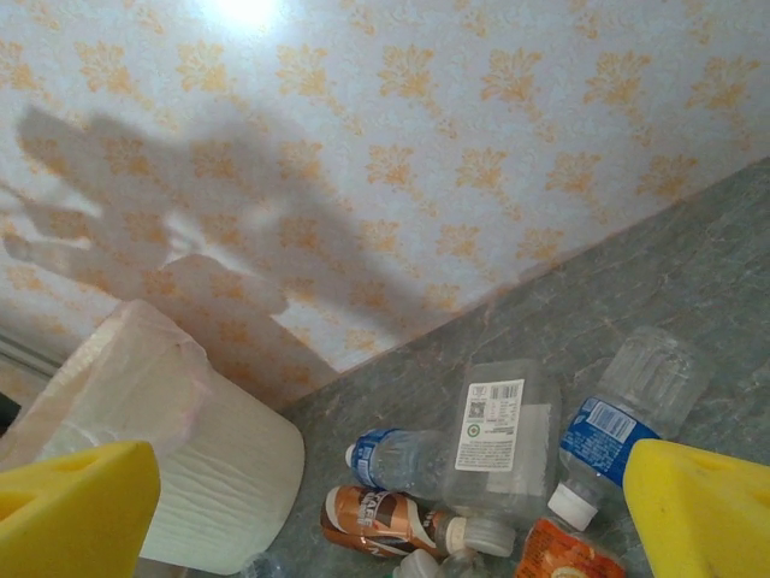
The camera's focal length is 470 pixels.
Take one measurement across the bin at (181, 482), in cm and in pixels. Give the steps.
Physical span ≈ 37.7 cm
Edges: (54, 375), (285, 520)
Apparent span = √((285 - 54)² + (520 - 375)²) = 273 px
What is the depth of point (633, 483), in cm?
9.1
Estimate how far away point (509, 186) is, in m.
0.50
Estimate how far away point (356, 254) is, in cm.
57.5
